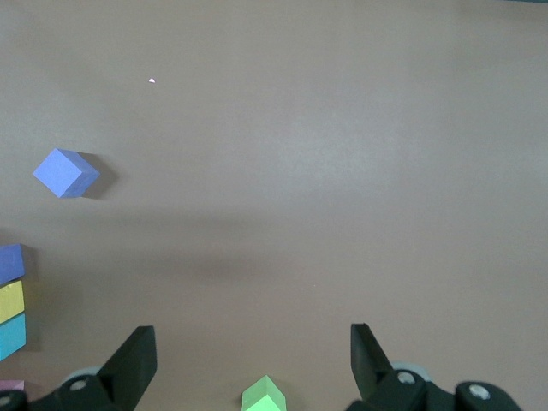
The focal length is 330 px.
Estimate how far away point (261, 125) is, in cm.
60.6
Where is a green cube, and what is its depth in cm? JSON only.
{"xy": [263, 396], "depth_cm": 59.5}
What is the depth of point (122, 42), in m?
0.587
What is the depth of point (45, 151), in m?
0.600
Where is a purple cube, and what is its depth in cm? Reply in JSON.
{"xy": [65, 173], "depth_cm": 54.3}
